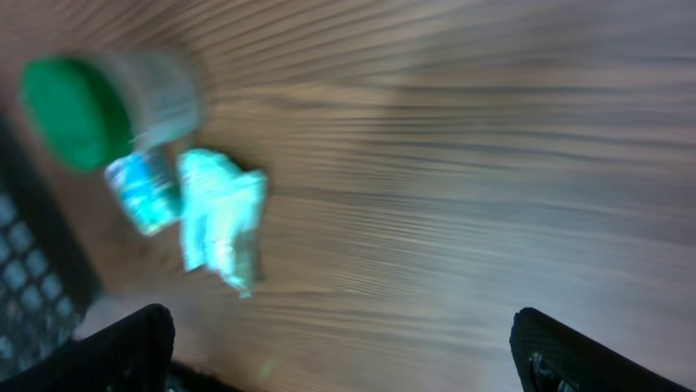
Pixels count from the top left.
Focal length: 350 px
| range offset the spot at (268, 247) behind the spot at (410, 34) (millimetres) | 123 |
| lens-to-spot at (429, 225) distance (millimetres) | 225 |
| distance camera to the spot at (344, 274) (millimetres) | 277 |
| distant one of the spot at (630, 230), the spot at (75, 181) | spot at (75, 181) |
